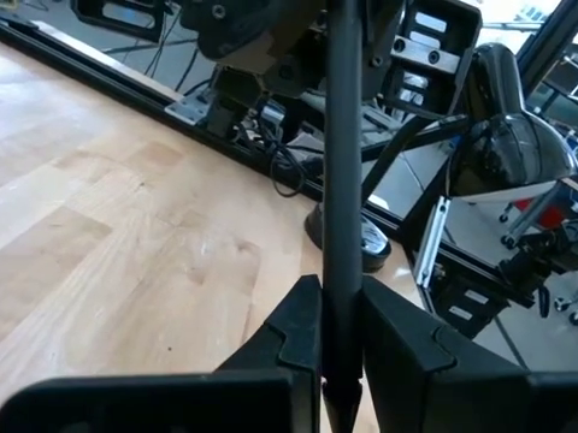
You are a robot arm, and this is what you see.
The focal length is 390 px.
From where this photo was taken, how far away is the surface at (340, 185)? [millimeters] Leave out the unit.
98
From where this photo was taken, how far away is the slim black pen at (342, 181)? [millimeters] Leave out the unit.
98
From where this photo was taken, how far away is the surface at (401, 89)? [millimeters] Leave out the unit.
198
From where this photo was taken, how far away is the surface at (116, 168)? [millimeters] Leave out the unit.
437
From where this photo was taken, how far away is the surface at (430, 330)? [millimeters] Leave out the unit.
70
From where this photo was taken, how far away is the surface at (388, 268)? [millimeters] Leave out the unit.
555
